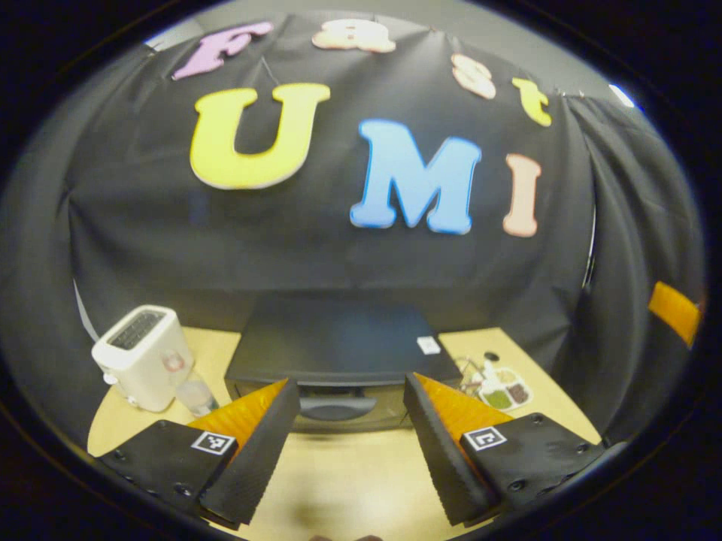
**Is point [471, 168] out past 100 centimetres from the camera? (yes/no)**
no

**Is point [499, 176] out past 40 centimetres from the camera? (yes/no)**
yes

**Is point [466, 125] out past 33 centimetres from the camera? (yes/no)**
yes

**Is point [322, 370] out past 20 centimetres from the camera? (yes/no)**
yes

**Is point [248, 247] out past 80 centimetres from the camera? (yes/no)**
no

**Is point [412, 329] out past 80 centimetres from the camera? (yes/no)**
no

